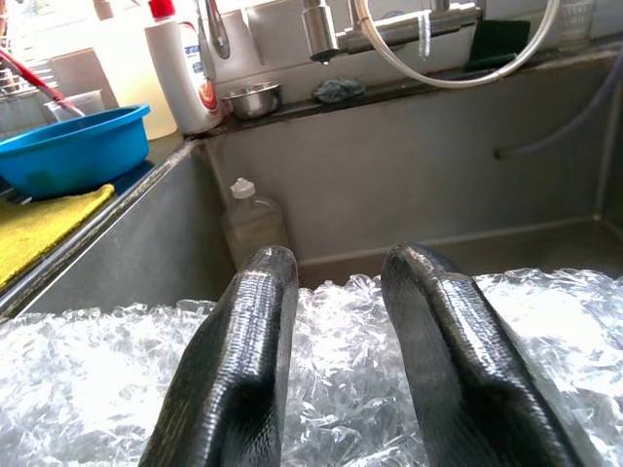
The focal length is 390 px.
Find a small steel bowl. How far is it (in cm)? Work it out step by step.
Position in the image: (256, 101)
Edge pixels: (232, 108), (280, 93)
Apparent size = √((280 − 232)² + (108 − 93)²) = 50 px
True size ≈ 6.7 cm
Distance from the camera = focal length × true size ÷ apparent size = 390 × 6.7 ÷ 50 = 52.3 cm
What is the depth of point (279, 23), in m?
0.504
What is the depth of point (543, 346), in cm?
9.4
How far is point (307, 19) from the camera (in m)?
0.302
